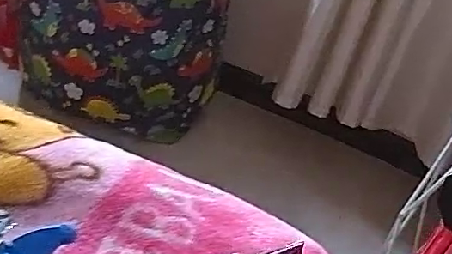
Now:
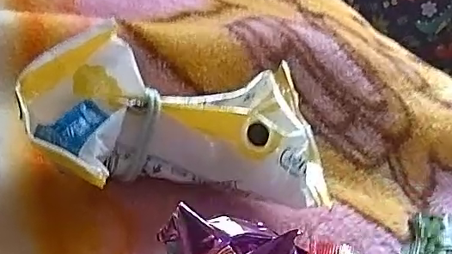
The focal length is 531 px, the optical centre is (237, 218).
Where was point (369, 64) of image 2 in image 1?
out of view
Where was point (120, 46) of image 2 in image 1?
out of view
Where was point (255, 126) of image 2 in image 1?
out of view
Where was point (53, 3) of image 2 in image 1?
out of view
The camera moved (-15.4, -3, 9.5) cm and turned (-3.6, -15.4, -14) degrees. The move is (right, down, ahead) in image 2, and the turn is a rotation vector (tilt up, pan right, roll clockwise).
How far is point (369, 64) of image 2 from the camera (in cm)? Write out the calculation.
Same point in image 1: out of view, so can't triangulate
Depth ≈ 24.9 cm
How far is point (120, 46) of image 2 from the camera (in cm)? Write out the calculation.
Same point in image 1: out of view, so can't triangulate
Depth ≈ 15.5 cm
